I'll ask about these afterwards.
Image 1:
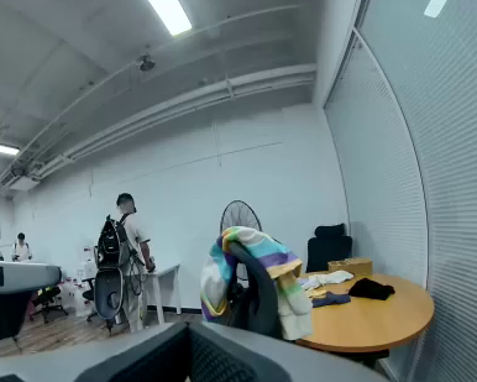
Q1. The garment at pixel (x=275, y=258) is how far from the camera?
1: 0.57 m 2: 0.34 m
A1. 2: 0.34 m

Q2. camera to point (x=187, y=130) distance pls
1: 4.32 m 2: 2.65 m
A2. 2: 2.65 m

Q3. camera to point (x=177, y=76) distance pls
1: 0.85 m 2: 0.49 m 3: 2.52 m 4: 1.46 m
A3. 3: 2.52 m

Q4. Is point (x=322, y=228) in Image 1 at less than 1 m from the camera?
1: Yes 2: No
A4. 2: No

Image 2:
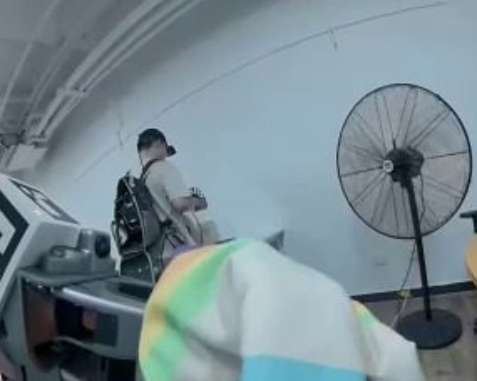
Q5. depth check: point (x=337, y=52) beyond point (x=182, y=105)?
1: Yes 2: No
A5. 2: No

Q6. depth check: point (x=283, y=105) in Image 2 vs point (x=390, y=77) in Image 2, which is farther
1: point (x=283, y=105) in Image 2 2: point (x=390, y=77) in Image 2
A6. 1: point (x=283, y=105) in Image 2

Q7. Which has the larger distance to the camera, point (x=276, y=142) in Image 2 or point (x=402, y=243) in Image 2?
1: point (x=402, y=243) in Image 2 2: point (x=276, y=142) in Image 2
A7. 2: point (x=276, y=142) in Image 2

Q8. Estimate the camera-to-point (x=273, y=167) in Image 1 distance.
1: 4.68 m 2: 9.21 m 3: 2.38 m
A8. 3: 2.38 m

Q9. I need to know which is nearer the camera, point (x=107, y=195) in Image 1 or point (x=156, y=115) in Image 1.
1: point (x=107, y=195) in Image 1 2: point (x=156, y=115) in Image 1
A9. 2: point (x=156, y=115) in Image 1

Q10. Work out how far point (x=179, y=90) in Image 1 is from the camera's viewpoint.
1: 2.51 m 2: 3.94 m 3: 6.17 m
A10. 1: 2.51 m

